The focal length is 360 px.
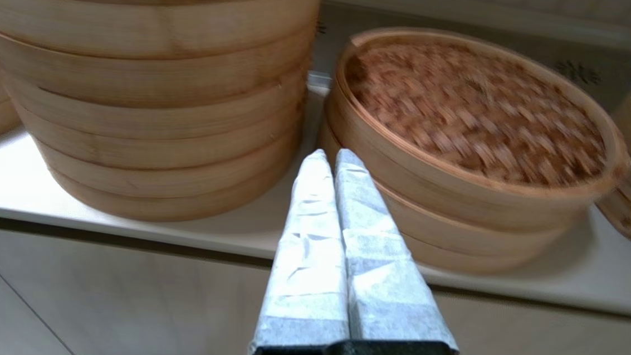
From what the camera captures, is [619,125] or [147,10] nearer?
[147,10]

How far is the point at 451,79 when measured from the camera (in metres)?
0.369

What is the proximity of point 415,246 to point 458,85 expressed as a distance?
168 mm

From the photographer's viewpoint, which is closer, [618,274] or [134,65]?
[134,65]

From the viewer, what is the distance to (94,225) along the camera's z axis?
314mm

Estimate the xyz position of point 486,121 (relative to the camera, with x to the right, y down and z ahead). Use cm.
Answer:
(15.6, -5.2, 33.1)

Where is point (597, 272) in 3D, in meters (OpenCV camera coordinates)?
(0.282, 0.095, 0.367)

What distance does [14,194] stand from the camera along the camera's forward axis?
31.5cm

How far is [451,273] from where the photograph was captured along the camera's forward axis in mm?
335

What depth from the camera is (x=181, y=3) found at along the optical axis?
18.3 centimetres

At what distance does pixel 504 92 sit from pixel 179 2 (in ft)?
1.047

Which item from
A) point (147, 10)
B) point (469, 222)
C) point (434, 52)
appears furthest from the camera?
point (434, 52)

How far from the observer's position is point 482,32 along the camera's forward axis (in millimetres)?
688

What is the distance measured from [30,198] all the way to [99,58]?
204mm

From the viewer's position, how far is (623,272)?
1.214 ft

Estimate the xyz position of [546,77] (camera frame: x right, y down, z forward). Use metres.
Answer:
(0.243, -0.106, 0.382)

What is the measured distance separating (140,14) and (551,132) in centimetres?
34.6

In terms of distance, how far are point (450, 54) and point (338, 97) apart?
0.525 feet

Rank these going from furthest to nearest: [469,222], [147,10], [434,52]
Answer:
[434,52]
[469,222]
[147,10]

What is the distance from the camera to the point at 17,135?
1.174 ft

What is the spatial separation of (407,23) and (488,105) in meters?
0.406

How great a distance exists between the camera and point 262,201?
35.6 centimetres
